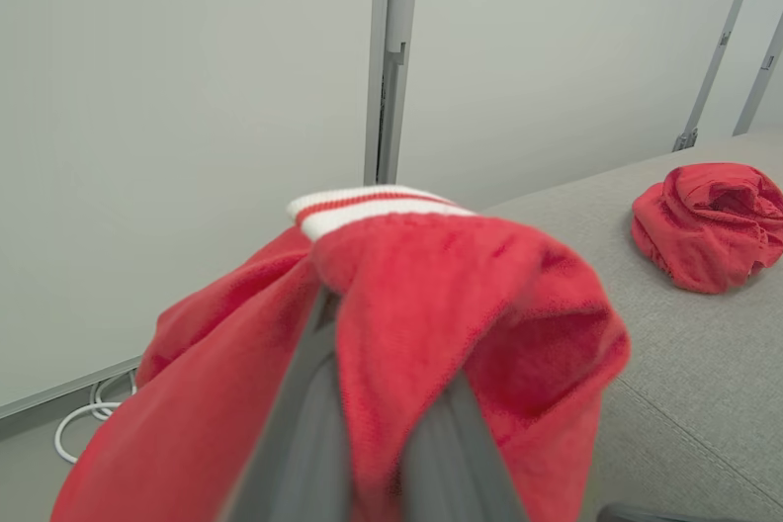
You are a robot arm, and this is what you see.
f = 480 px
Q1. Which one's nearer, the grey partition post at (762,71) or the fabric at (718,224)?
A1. the fabric

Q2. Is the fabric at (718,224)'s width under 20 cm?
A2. yes

